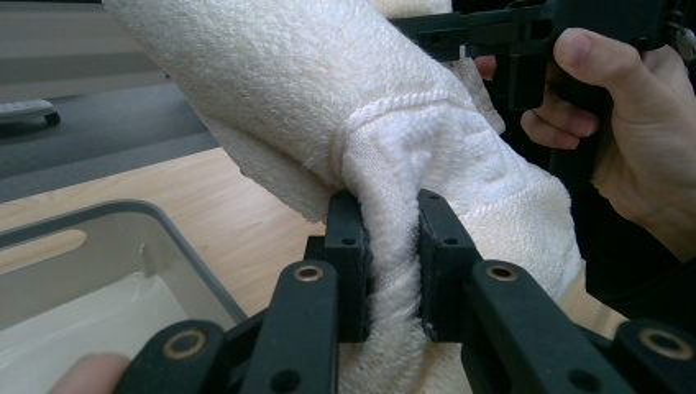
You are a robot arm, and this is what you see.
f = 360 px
Input: Compare the depth of the spot at pixel (x=383, y=100) and the spot at pixel (x=644, y=51); which is closer to the camera? Answer in a sentence.
Output: Of the spot at pixel (x=383, y=100) and the spot at pixel (x=644, y=51), the one in front from the camera's view is the spot at pixel (x=383, y=100).
Input: Tell me the distance between the spot at pixel (x=467, y=184) and the bin at (x=122, y=247). Answer in a sentence.
Output: The Euclidean distance from the spot at pixel (x=467, y=184) to the bin at (x=122, y=247) measures 12.9 in.
Input: 20 in: is the bin at (x=122, y=247) farther than that from the camera? Write 1 for yes and 0 for no.
Output: 0
Input: How far are the spot at pixel (x=644, y=51) and the spot at pixel (x=73, y=164) from each other? Answer in a sentence.
Output: The spot at pixel (x=644, y=51) and the spot at pixel (x=73, y=164) are 67.5 in apart.
Input: What's the camera depth reading for the spot at pixel (x=598, y=71)? Answer in a sentence.
Output: The camera sees the spot at pixel (x=598, y=71) at a depth of 6.2 in.
